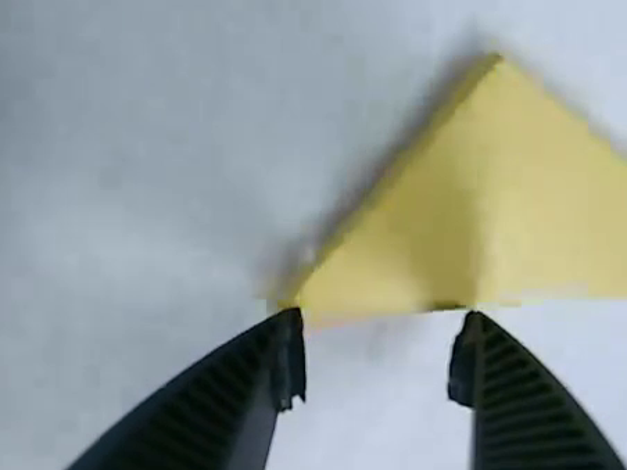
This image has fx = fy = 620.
<question>Which is at a greater distance from the camera, pixel (168,160) or pixel (355,384)?</question>
<answer>pixel (355,384)</answer>
<question>Which is farther out, pixel (29,397) or pixel (230,79)?</question>
<answer>pixel (29,397)</answer>
<question>Could you estimate how far pixel (597,373) is from the camera, in m?</question>
<answer>0.152 m</answer>
<question>Compute the depth of pixel (104,79) in camera coordinates. [m]</question>
<answer>0.130 m</answer>
